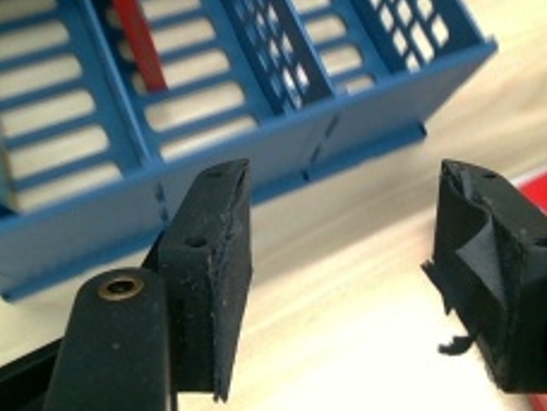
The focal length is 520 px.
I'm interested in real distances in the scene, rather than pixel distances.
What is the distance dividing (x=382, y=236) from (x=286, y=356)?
0.086 m

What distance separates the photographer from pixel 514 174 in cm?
32.5

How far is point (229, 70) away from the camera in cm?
31.3

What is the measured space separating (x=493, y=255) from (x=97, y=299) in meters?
0.059

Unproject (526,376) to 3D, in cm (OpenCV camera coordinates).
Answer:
(3.8, 2.6, 7.8)

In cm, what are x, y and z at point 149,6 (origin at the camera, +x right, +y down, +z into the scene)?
(-7.6, -12.3, 32.0)

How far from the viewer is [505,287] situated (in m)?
0.077

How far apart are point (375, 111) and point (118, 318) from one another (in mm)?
201

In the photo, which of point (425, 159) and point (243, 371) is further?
point (425, 159)

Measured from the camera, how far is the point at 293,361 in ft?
0.906

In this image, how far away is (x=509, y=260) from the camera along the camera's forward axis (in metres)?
0.076

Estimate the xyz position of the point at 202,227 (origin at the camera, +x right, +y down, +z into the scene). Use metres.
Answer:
(-0.011, 0.003, 0.081)

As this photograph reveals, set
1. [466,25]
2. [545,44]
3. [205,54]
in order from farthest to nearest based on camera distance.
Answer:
[545,44]
[205,54]
[466,25]

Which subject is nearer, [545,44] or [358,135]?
[358,135]

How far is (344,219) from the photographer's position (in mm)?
300

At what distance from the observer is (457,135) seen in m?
0.326

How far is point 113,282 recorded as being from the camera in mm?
73

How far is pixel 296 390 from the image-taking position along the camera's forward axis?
0.895 feet

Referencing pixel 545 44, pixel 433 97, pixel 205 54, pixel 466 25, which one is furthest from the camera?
pixel 545 44

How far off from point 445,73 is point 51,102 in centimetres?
21.2

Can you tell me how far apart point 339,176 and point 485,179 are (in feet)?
0.703

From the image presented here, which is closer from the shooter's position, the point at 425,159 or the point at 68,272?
the point at 68,272

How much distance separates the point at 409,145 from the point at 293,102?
0.090 metres
